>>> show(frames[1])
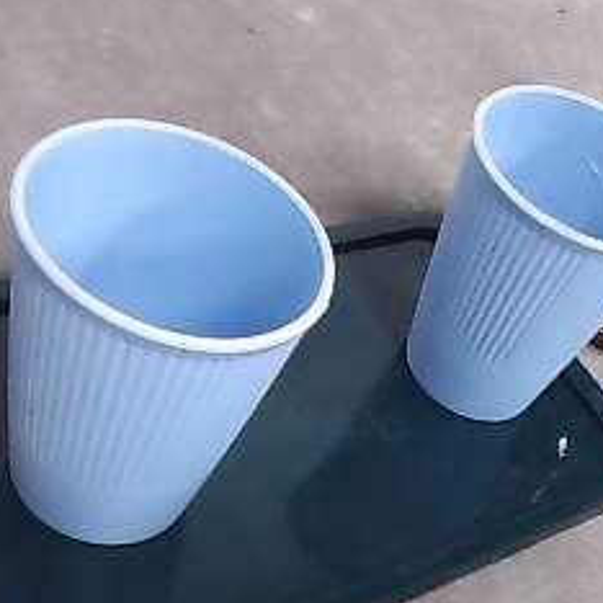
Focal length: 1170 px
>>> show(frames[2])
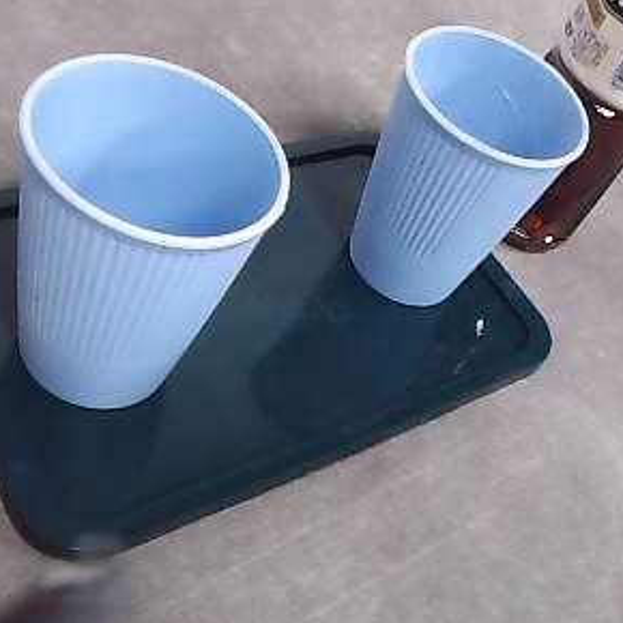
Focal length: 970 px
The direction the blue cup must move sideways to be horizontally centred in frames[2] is right.
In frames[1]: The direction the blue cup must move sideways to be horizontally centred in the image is right.
